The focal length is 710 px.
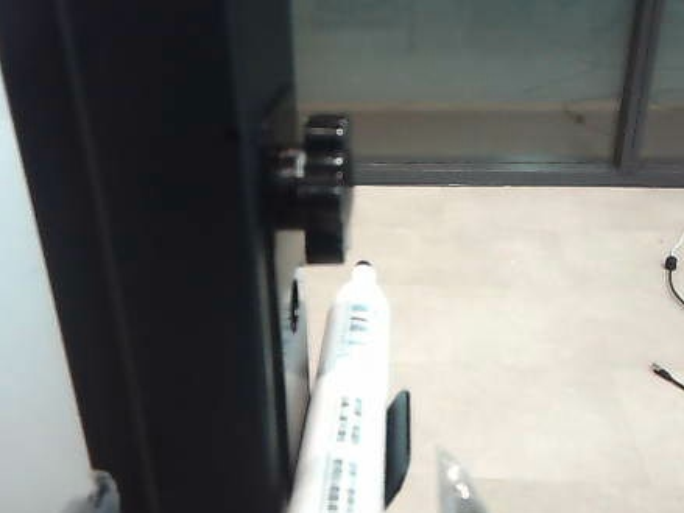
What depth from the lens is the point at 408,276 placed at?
5.775 feet

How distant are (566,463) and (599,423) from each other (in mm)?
132

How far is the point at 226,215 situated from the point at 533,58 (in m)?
2.007

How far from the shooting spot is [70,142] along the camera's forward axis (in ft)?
0.292

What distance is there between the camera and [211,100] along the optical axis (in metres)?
0.081

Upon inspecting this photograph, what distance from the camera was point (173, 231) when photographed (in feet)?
0.299

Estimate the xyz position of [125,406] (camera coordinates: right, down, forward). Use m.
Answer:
(-0.033, 0.023, 0.111)

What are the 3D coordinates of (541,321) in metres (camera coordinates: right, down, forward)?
(0.446, 0.146, 1.593)

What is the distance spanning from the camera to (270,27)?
0.308 ft

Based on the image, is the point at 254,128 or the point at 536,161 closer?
the point at 254,128

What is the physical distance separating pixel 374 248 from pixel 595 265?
56.5cm

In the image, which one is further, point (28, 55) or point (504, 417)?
point (504, 417)

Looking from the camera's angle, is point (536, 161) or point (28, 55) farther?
point (536, 161)

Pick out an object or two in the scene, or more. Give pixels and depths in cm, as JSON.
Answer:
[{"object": "broad black post", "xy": [134, 206], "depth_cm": 9.0}, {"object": "pen", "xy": [340, 442], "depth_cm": 11.9}, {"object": "ribbed black knob", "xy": [317, 184], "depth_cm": 9.6}]

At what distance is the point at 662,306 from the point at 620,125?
0.615 m

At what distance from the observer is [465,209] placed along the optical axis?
208.3cm

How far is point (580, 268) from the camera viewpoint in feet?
5.861

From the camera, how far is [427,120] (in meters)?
2.029
